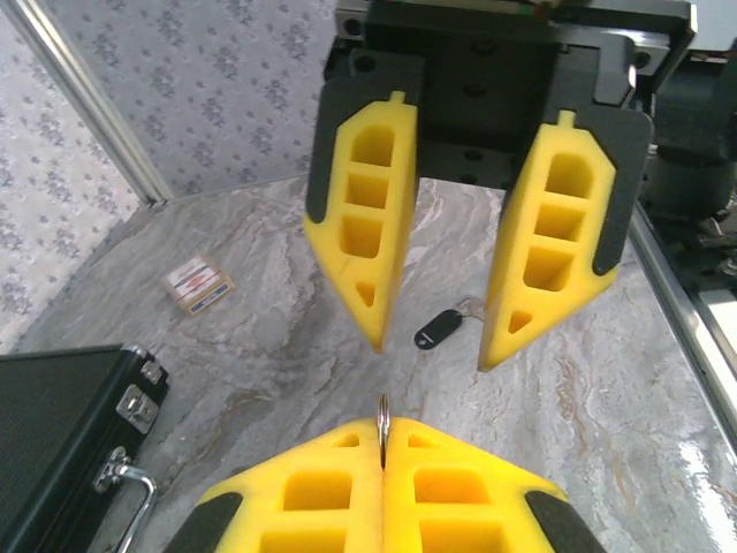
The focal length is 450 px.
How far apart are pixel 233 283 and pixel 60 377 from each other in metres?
0.20

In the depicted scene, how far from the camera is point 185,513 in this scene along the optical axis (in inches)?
13.19

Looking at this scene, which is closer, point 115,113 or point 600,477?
point 600,477

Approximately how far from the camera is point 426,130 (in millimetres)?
152

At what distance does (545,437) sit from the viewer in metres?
0.30

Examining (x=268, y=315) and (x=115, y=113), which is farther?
(x=115, y=113)

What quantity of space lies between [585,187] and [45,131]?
0.80m

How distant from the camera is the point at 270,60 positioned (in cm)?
67.1

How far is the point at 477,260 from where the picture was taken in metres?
0.45

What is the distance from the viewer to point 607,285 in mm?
110

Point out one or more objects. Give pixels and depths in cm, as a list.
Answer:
- key (438,330): 39.3 cm

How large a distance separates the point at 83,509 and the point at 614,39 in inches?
16.49

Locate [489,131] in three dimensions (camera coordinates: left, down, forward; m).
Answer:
(-0.038, -0.047, 0.146)

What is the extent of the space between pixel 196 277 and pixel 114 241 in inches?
10.68

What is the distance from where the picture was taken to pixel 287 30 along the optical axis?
0.64m

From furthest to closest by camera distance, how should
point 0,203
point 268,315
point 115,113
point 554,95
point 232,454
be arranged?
point 115,113
point 0,203
point 268,315
point 232,454
point 554,95

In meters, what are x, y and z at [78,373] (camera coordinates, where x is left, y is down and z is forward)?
(0.256, 0.084, 0.388)

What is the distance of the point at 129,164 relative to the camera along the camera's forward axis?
2.600ft
